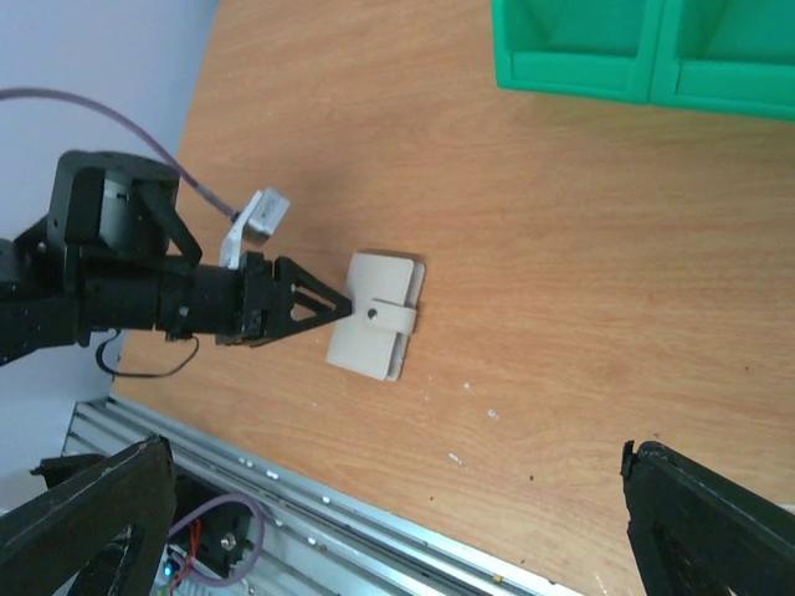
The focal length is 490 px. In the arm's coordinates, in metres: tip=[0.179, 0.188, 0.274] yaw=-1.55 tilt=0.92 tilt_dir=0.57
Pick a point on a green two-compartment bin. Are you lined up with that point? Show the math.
Green two-compartment bin: pixel (677, 34)
Where the gripper would land if lowered straight down: (637, 450)
Error right in the picture ≈ 0.064 m
Error up in the picture ≈ 0.237 m
Picture right, in the arm's axes = (cos(yaw), sin(yaw)) = (cos(-1.55), sin(-1.55)) = (0.021, -1.000)
Picture up, in the arm's axes = (-sin(yaw), cos(yaw)) = (1.000, 0.021)
Move = error right × picture right + error up × picture up = 0.064 × (0.021, -1.000) + 0.237 × (1.000, 0.021) = (0.238, -0.059) m
Target = tip + move = (0.179, 0.188) + (0.238, -0.059) = (0.417, 0.129) m
Distance to move = √(0.238² + (-0.059)²) = 0.245 m
Lined up (within 0.02 m)? 0.245 ≥ 0.02, so no
